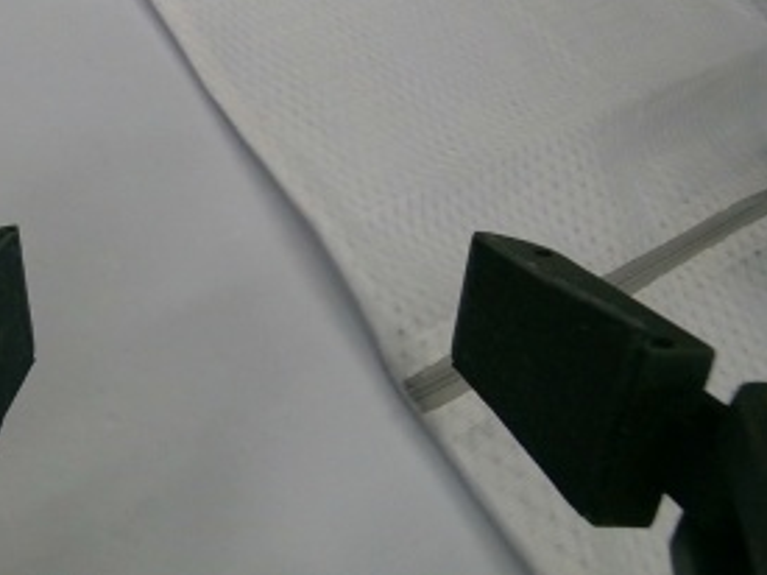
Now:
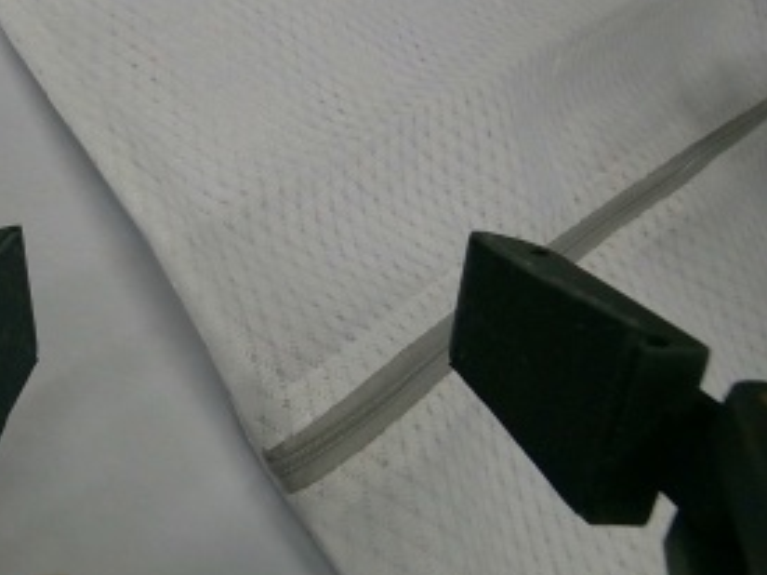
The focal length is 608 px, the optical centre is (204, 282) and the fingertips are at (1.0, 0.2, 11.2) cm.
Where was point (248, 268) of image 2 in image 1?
[388, 254]
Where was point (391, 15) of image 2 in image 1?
[491, 79]
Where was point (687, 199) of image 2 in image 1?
out of view
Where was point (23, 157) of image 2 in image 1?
[220, 169]
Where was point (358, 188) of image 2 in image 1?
[470, 205]
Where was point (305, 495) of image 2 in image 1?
[437, 413]
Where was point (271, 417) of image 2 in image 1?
[411, 353]
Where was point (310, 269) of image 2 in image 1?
[435, 259]
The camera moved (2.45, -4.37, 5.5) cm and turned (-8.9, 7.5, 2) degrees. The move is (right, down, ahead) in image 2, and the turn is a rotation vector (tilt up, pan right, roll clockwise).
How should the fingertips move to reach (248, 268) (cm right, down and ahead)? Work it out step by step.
Match in image 1: (388, 254)
Lens distortion: small
Corrected for the turn = (388, 254) rotated by (8.9, -7.5, -2) degrees = (304, 155)
Parallax in y = 155 - 268 = -113 px
Pixels from centre = 155 - 282 = -127 px
Depth = (focal length * move down - pixels from centre * move ahead) / parallax = (608 * (-4.37) - (-127) * 5.5) / (-113) = (-2656.96 - (-698.5)) / (-113) = -1958.46 / (-113) = 17.3 cm
Right of the camera = (x - centre x) * depth / focal length = (248 - 204) * 17.3 / 608 = 1.3 cm
Down from the camera = (y - centre y) * depth / focal length = (268 - 282) * 17.3 / 608 = -0.4 cm
Offset = (right, down, depth) - fingertips = (1.3, -0.4, 17.3) - (1.0, 0.2, 11.2) = (0.3, -0.6, 6.1) cm
Between the fingers? no
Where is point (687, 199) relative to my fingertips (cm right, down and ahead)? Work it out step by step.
Match in image 1: out of view, so can't triangulate
Depth: about 24.5 cm
Right of the camera: about 19.7 cm
Down from the camera: about -3.4 cm
Offset = (right, down, depth) - fingertips = (19.7, -3.4, 24.5) - (1.0, 0.2, 11.2) = (18.7, -3.6, 13.3) cm
Between the fingers? no
